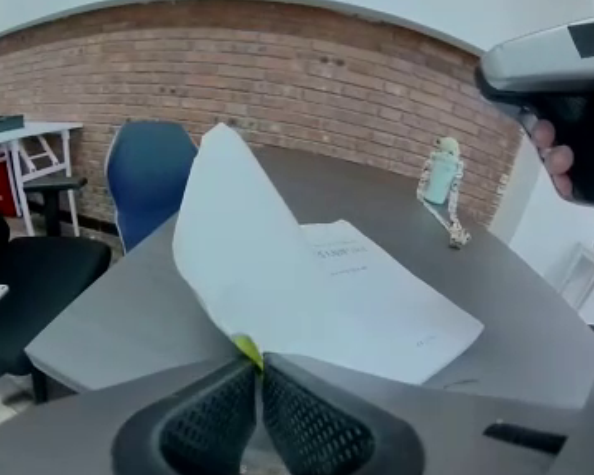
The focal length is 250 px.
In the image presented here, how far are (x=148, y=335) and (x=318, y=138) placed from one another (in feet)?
4.138

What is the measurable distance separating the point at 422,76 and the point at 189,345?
1.475 meters

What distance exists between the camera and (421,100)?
1154 millimetres

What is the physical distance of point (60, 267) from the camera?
0.577 meters

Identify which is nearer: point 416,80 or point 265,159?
point 265,159

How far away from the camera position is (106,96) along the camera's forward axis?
3.742 ft

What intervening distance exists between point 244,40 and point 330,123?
0.612 meters

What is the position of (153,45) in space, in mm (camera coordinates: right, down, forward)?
(-756, -1068, 1025)

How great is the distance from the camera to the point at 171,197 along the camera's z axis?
3.527ft

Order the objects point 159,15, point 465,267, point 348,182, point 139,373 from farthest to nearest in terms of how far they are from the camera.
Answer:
1. point 159,15
2. point 348,182
3. point 465,267
4. point 139,373

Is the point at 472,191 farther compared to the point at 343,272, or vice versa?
the point at 472,191

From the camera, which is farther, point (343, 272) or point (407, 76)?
point (407, 76)

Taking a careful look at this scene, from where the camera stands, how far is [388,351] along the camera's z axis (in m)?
0.219

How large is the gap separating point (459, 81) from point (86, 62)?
2161mm

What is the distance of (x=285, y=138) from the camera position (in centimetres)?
126.9

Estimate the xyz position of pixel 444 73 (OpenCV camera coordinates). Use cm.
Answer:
(78.0, -82.0, 108.4)

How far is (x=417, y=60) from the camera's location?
1.065 metres

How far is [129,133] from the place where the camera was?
0.920m

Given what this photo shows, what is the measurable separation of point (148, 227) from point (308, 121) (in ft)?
3.104

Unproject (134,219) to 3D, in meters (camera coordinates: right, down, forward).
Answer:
(-0.732, -0.081, 0.993)

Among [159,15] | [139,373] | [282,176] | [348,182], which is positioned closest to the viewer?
[139,373]

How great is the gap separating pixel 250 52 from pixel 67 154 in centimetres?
132.3

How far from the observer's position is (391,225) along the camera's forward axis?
0.562 m
